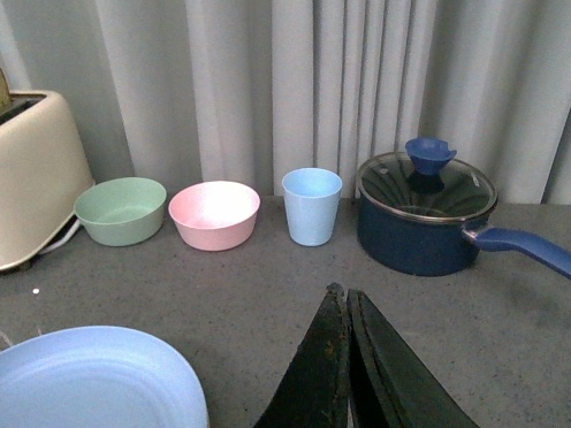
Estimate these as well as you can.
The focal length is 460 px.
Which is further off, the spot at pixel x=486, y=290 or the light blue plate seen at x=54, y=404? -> The spot at pixel x=486, y=290
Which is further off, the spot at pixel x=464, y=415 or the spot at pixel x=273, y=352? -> The spot at pixel x=273, y=352
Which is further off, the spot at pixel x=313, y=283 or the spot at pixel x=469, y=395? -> The spot at pixel x=313, y=283
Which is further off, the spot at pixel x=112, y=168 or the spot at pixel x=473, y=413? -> The spot at pixel x=112, y=168
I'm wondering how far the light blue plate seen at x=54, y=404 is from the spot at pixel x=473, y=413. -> 355 mm
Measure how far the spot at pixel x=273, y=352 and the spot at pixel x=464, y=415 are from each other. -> 404 mm
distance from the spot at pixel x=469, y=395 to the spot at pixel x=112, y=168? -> 597 mm
